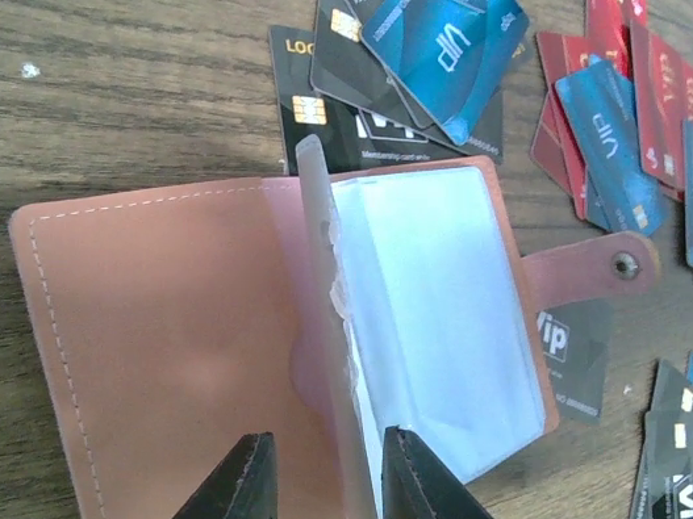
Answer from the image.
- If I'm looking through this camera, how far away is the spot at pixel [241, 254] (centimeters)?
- 13.4 cm
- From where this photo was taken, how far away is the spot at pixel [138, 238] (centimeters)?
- 12.1 cm
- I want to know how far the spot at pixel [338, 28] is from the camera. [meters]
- 0.169 m
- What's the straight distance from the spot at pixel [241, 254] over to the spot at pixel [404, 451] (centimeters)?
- 7.2 cm
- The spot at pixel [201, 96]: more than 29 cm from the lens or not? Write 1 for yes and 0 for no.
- 0
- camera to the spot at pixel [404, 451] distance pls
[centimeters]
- 8.1 cm
